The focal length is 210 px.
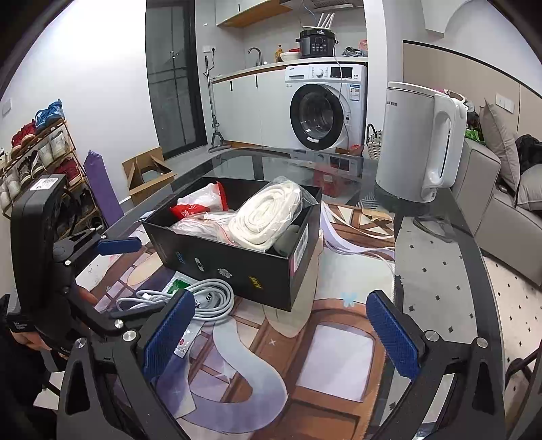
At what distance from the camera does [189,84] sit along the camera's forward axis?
5.604 ft

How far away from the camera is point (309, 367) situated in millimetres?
146

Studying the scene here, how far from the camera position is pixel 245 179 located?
258 millimetres

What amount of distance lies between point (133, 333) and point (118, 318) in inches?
2.87

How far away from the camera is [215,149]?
2.216m

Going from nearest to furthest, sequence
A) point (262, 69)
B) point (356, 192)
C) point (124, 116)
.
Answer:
1. point (356, 192)
2. point (124, 116)
3. point (262, 69)

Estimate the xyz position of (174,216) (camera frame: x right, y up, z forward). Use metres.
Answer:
(-0.135, 0.023, 0.238)

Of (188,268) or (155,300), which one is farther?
(188,268)

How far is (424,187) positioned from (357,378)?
1.124ft

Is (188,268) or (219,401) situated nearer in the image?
(219,401)

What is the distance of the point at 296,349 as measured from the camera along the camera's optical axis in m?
0.161

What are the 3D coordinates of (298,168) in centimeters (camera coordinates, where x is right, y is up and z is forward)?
(4.3, 16.0, 48.3)

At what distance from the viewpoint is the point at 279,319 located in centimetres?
18.6

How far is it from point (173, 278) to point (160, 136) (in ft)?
7.447

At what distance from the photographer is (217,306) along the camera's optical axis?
0.194 m

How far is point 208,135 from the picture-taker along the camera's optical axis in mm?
2192

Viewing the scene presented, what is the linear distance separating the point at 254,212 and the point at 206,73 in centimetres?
251.7
